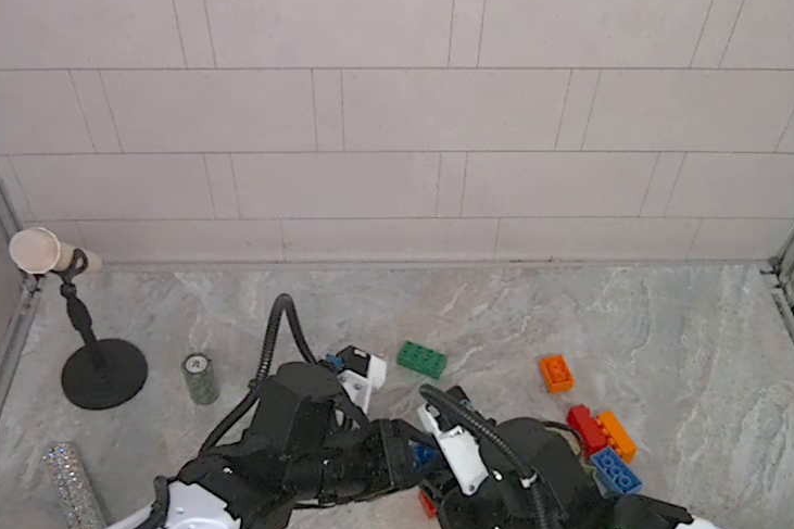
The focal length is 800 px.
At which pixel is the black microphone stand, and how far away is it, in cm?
(104, 374), 106.6 cm
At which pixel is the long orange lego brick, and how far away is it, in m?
(619, 433), 1.004 m
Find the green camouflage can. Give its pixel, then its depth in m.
(199, 367), 1.007 m
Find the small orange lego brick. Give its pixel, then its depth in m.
(558, 379), 1.064 m
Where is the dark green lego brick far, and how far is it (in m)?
(420, 357), 1.087 m
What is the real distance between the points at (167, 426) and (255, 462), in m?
0.403
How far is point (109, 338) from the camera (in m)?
1.108
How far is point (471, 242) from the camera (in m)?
1.222
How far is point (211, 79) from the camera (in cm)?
100.7
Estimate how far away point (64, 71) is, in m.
1.000
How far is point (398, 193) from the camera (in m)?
1.154
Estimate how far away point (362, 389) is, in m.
0.771
